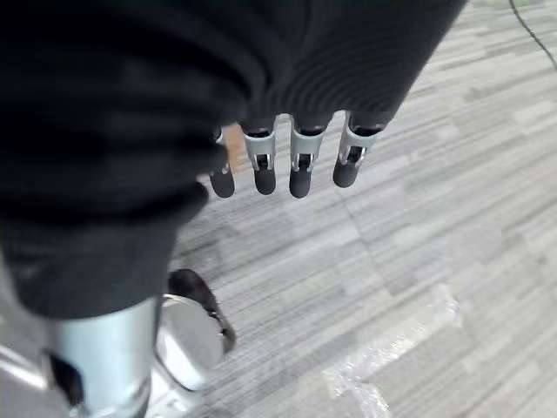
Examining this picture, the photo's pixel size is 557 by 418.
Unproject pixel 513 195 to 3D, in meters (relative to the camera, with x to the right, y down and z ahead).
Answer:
(0.688, -0.075, 0.762)

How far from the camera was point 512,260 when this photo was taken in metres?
0.71

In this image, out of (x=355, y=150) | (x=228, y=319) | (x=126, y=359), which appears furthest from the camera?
(x=228, y=319)

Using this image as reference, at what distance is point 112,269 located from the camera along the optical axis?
2.66 inches

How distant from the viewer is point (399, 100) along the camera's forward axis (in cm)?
9.5

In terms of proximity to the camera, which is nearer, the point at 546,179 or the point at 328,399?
the point at 328,399

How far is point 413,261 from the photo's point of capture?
0.65 m

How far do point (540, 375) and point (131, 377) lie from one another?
94.6 centimetres

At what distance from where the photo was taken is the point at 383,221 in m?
0.66

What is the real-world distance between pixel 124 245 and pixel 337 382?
61.0 centimetres

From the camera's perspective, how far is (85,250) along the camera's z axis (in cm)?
5.8

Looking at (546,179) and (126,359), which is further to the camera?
(546,179)

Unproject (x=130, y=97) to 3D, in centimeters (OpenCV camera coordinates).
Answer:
(-2.3, -2.1, 4.6)

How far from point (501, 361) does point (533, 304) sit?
0.18m

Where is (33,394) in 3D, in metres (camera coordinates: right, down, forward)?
(-0.134, 0.099, 0.157)

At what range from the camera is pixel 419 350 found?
60.6 cm

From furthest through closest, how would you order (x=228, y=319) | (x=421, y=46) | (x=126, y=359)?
(x=228, y=319), (x=126, y=359), (x=421, y=46)

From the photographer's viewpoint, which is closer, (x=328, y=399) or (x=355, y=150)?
(x=355, y=150)

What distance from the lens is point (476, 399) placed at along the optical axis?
609 millimetres

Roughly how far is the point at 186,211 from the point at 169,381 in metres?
0.22

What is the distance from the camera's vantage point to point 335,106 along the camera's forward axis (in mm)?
88

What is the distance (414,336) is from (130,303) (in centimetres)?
68.7

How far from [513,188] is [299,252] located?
662 mm
